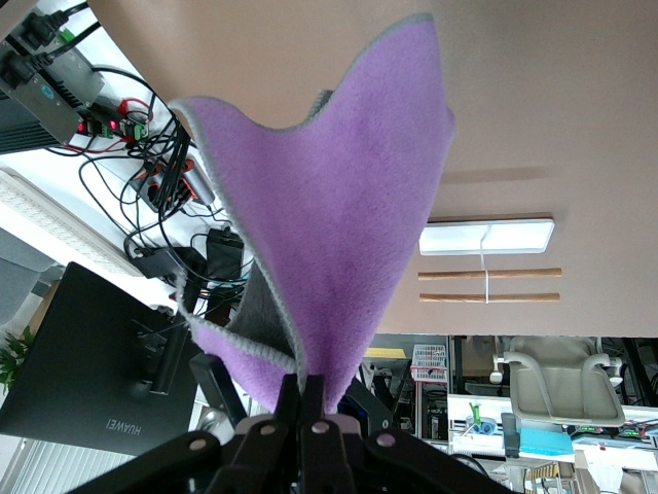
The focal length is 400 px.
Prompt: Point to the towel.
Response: (350, 206)

